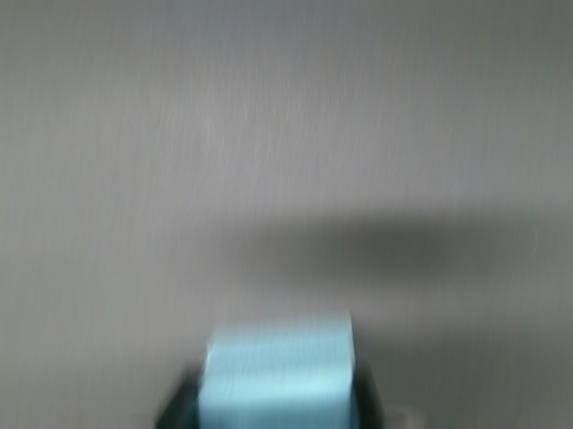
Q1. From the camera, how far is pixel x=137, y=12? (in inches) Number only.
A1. 7.1

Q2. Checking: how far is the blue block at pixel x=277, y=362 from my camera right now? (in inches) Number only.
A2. 6.1

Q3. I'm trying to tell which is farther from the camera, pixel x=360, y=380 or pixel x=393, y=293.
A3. pixel x=393, y=293

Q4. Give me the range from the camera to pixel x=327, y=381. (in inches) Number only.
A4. 5.5

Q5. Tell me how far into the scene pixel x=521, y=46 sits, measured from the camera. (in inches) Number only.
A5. 6.8

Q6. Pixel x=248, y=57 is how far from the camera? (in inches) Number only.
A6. 7.0

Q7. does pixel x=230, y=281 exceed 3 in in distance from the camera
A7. yes

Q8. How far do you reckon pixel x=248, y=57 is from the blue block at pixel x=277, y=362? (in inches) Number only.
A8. 4.5

